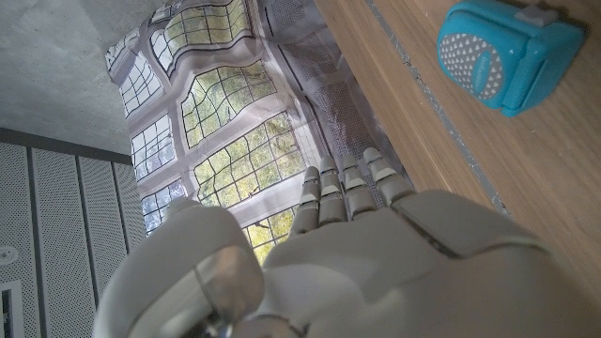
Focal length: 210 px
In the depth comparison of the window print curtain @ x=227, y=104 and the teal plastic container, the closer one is the teal plastic container.
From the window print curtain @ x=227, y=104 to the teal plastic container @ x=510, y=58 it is 590 millimeters.
